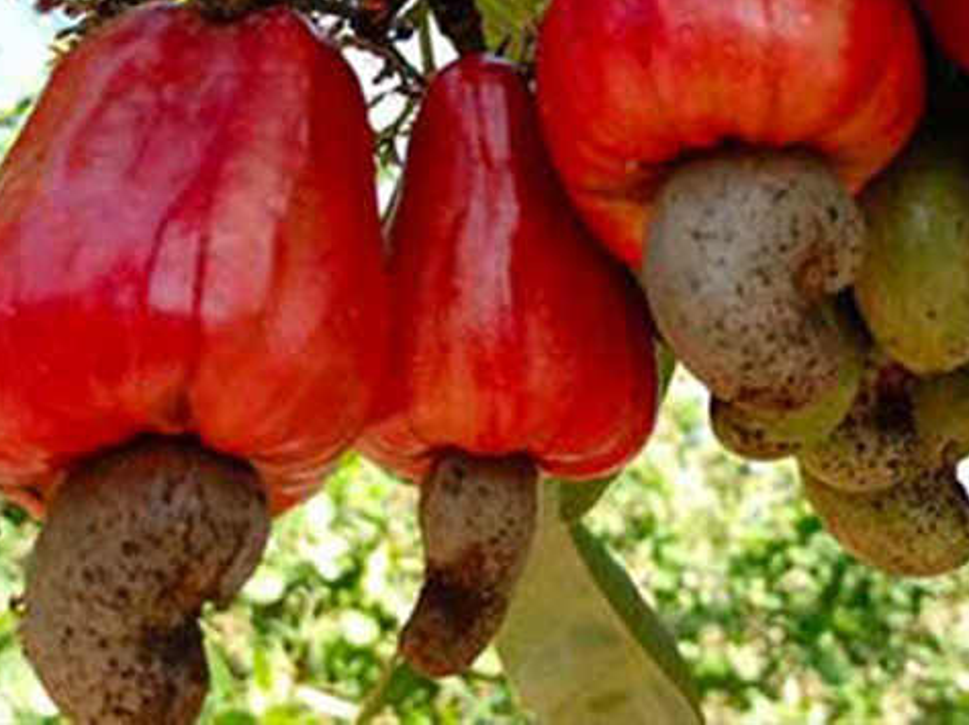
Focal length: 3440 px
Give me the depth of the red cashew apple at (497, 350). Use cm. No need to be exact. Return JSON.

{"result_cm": 43}

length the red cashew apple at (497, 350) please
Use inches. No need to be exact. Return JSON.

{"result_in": 3}

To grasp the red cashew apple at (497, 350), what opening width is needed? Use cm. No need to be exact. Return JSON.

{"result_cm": 3}

